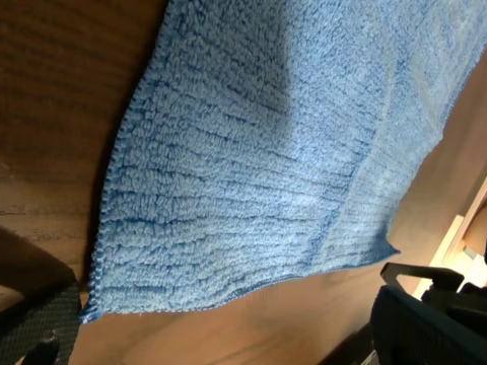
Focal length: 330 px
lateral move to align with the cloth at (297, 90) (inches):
1.2 to the right
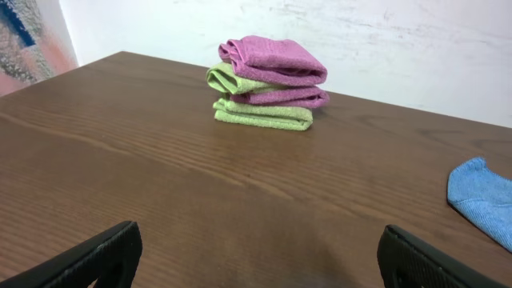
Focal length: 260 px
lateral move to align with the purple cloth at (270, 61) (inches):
0.7 to the right
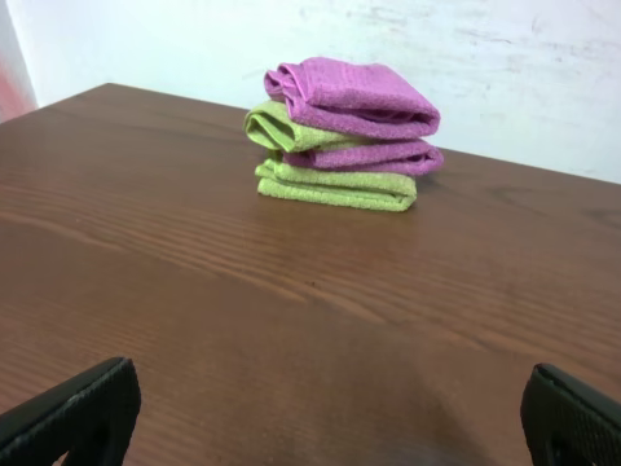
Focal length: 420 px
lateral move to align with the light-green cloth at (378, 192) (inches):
2.0 to the right
